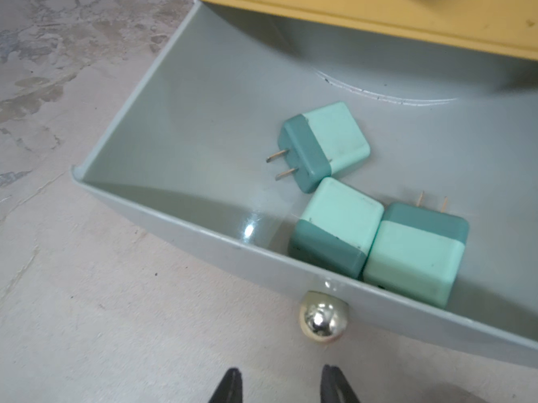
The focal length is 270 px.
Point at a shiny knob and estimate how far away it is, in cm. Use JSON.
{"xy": [323, 315], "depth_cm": 11.9}
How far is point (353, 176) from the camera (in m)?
0.194
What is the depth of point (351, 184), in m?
0.194
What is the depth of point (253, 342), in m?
0.171
